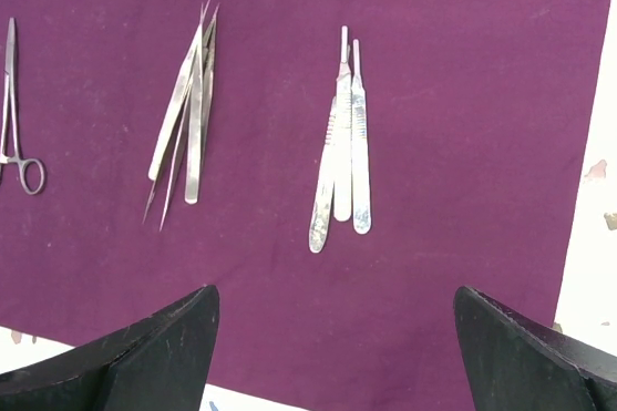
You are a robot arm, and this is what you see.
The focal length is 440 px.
Question: Measure the gap from the fingertips to the thin silver instrument at pixel [10, 113]. Measure in metres.
Answer: 0.355 metres

Question: how much left or right till im lined up with the cloth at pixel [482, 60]
Measure in metres.
Answer: 0.088 metres to the right

Question: Would moving the gripper 0.09 metres in its pointing direction leave it still before the cloth? True or false?
Answer: true

